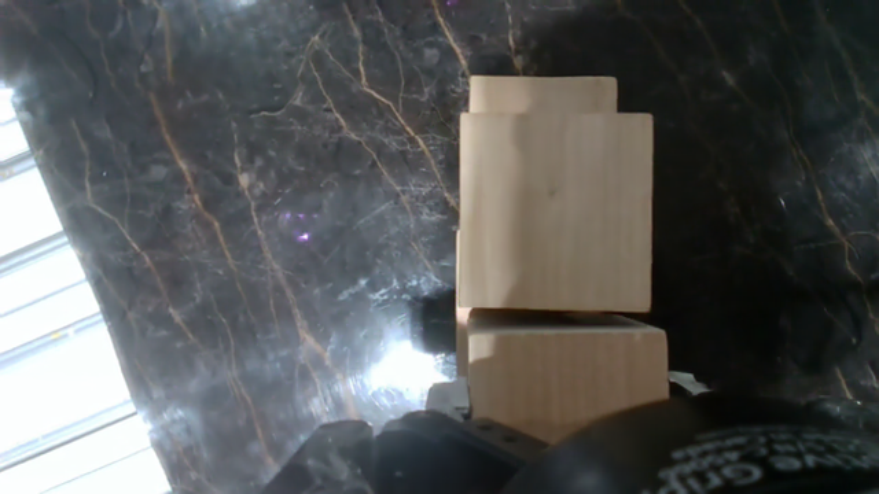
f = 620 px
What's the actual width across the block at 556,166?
5.7 centimeters.
